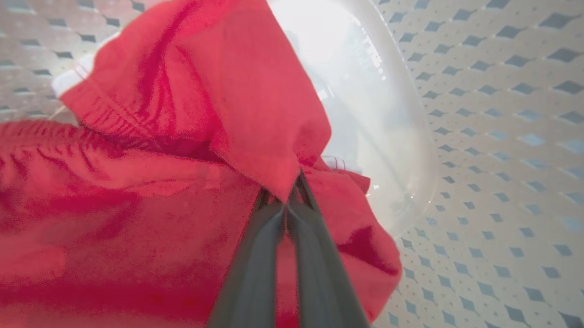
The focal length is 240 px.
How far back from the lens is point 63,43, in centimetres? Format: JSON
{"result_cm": 9.7}
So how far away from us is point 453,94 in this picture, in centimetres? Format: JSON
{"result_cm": 12.3}
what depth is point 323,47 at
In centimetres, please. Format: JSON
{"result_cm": 15.8}
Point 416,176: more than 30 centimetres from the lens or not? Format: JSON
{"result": false}
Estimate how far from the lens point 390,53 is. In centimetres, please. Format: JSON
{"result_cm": 14.1}
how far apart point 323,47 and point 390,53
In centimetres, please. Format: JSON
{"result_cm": 4.3}
